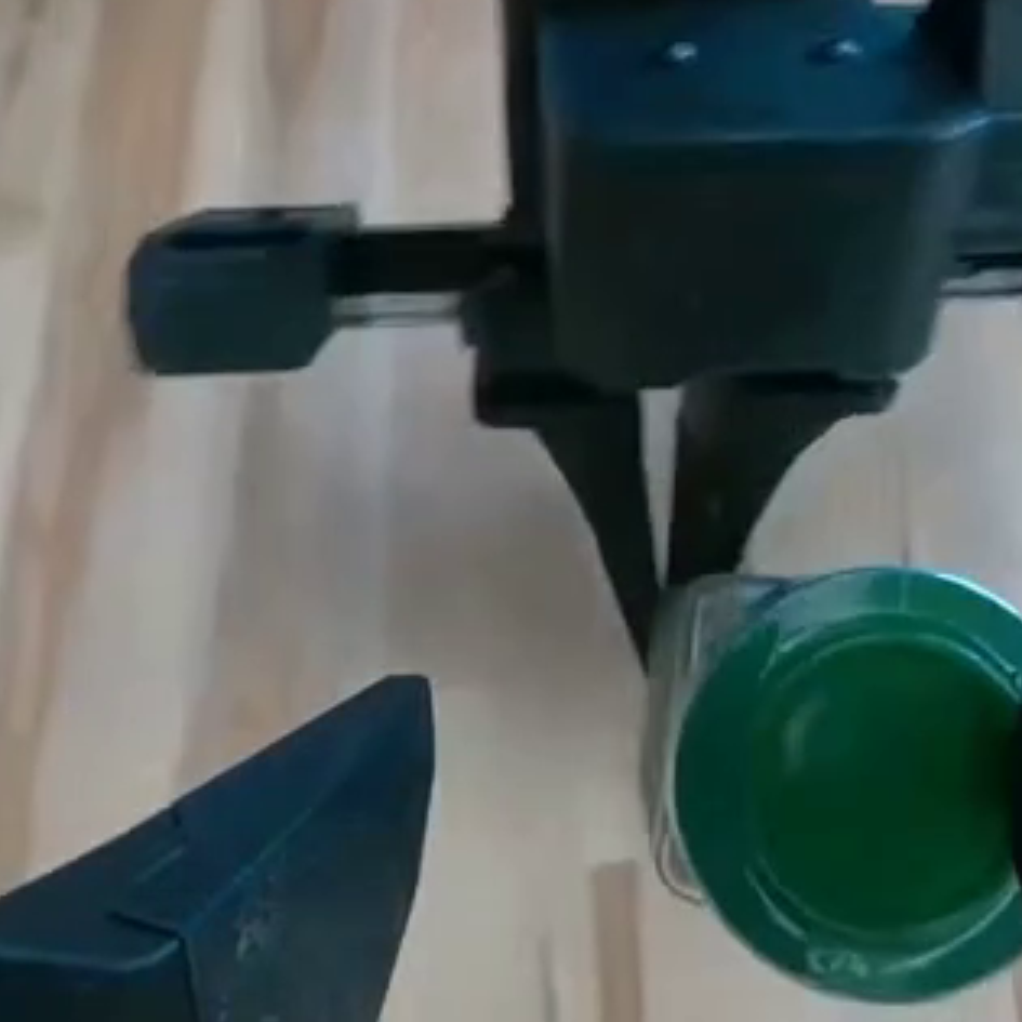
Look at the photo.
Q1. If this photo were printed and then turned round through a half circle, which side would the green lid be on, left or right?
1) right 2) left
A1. 2

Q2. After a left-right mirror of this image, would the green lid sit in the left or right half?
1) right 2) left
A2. 2

